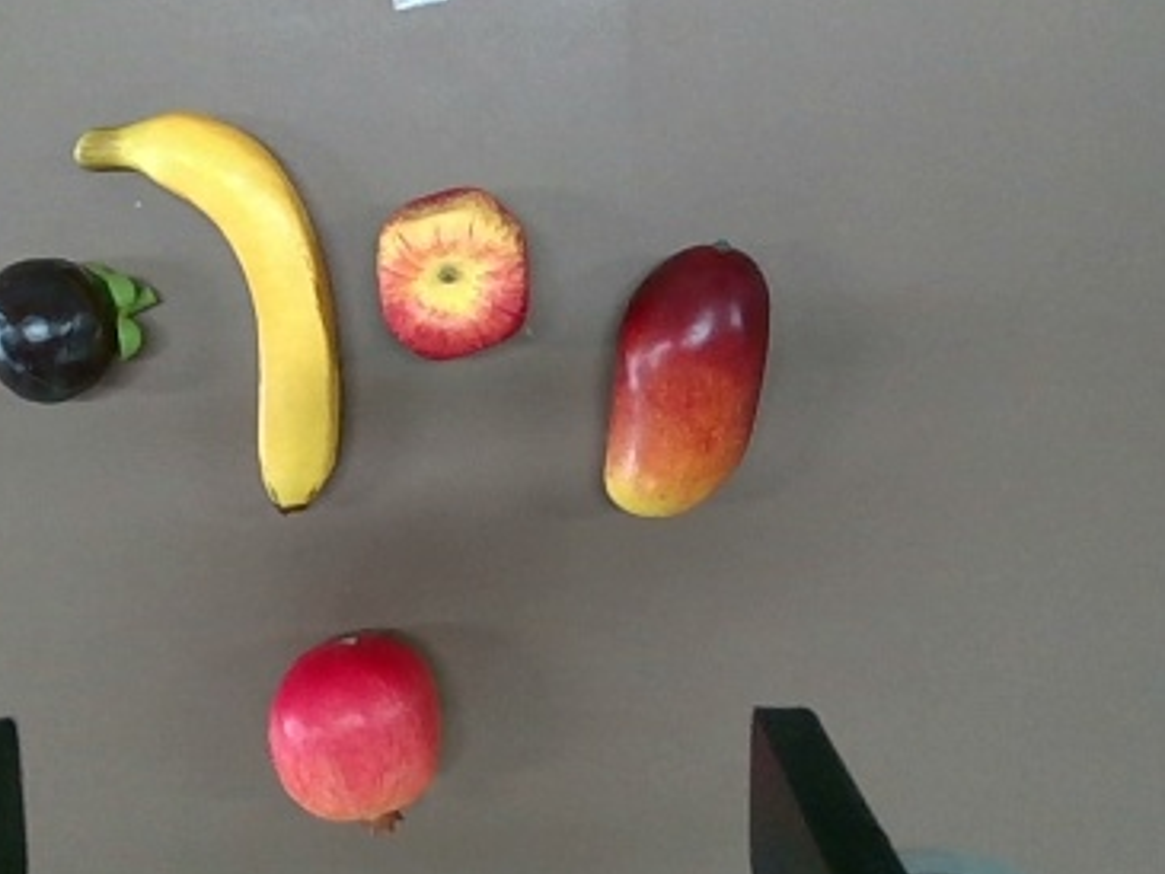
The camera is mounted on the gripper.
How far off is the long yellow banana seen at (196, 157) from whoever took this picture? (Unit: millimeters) 526
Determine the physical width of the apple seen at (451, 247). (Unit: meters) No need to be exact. 0.06
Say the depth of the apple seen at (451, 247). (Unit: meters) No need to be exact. 0.50
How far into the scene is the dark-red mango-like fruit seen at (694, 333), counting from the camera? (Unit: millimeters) 509
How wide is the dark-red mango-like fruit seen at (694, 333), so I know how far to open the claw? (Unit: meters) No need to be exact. 0.06
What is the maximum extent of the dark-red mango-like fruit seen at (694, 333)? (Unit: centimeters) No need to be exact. 12
